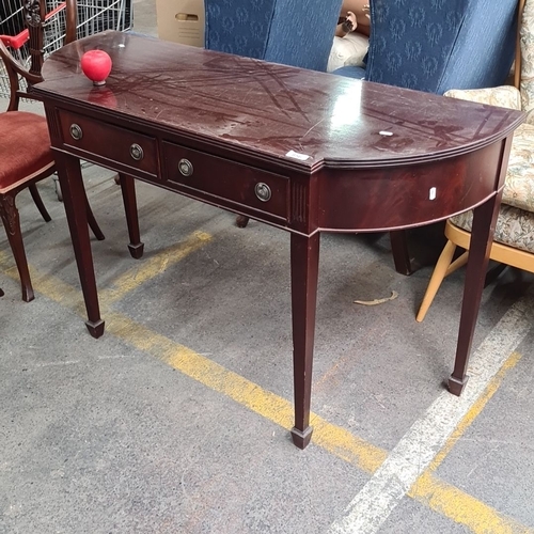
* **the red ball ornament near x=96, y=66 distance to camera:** 2.54 meters
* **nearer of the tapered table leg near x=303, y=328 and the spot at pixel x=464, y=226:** the tapered table leg near x=303, y=328
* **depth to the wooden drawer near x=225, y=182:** 2.32 meters
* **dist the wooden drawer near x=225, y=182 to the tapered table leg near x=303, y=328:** 0.41 meters
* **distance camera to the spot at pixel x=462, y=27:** 3.01 meters
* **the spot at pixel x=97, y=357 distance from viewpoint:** 2.97 meters
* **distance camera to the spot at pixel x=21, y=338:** 3.06 meters
